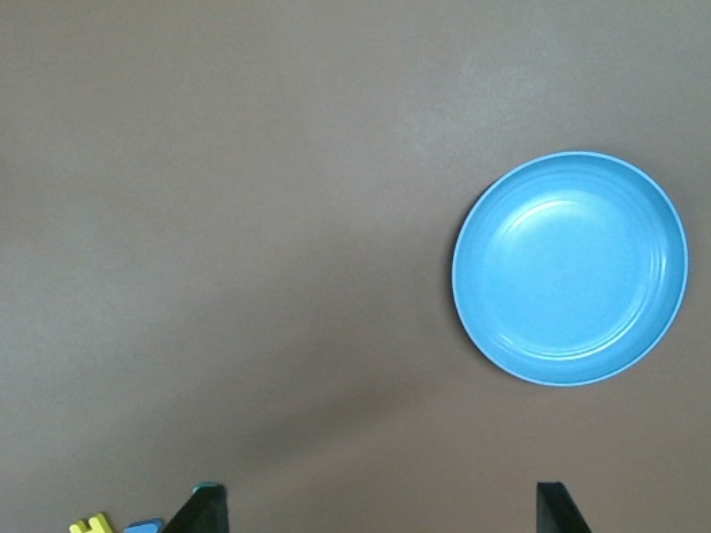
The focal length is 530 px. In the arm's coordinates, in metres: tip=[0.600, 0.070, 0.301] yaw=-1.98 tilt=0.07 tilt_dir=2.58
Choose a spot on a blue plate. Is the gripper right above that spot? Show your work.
Blue plate: at (570, 267)
Where the gripper would land: (405, 303)
Error right in the picture ≈ 0.144 m
Error up in the picture ≈ 0.030 m
Picture right, in the arm's axes = (cos(yaw), sin(yaw)) = (cos(-1.98), sin(-1.98)) = (-0.398, -0.917)
Picture up, in the arm's axes = (-sin(yaw), cos(yaw)) = (0.917, -0.398)
Move = error right * picture right + error up * picture up = 0.144 * (-0.398, -0.917) + 0.030 * (0.917, -0.398) = (-0.030, -0.144) m
Target = tip + move = (0.600, 0.070) + (-0.030, -0.144) = (0.570, -0.074) m
Length of the move = sqrt((-0.030)^2 + (-0.144)^2) = 0.147 m
Lined up (within 0.02 m)? 0.147 >= 0.02, so no
